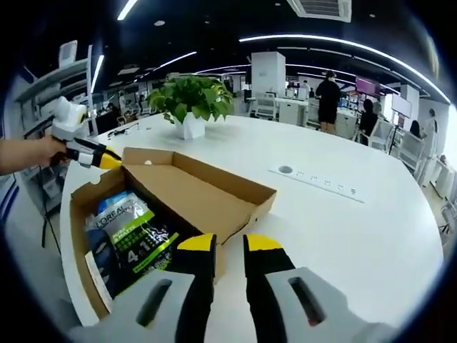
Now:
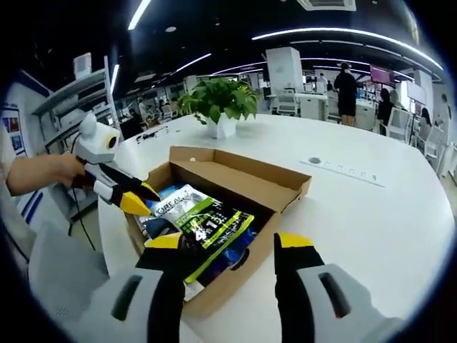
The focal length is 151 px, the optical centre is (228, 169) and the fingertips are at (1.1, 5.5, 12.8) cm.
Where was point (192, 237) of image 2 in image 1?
[124, 258]
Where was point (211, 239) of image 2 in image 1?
[143, 263]
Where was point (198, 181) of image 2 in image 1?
[143, 190]
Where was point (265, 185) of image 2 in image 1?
[223, 197]
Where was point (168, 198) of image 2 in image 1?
[113, 207]
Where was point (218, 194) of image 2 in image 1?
[161, 207]
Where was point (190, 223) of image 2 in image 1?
[125, 240]
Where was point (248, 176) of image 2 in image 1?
[207, 185]
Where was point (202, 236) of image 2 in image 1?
[134, 257]
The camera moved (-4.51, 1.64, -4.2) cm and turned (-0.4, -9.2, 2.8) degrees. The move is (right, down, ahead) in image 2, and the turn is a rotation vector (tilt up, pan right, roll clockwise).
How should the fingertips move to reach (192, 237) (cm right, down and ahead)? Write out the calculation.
Match in image 1: (124, 258)
Lens distortion: too large to triangulate
Depth by eye ~ 17.6 cm
Right of the camera ~ -4.7 cm
Down from the camera ~ 8.9 cm
Offset = (right, down, depth) - fingertips = (-4.7, 8.9, 17.6) - (1.1, 5.5, 12.8) = (-5.8, 3.4, 4.8) cm
Between the fingers? no
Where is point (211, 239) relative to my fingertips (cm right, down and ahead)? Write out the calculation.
Match in image 1: (143, 263)
Lens distortion: too large to triangulate
Depth by eye ~ 17.1 cm
Right of the camera ~ -2.1 cm
Down from the camera ~ 8.7 cm
Offset = (right, down, depth) - fingertips = (-2.1, 8.7, 17.1) - (1.1, 5.5, 12.8) = (-3.2, 3.2, 4.3) cm
Between the fingers? no
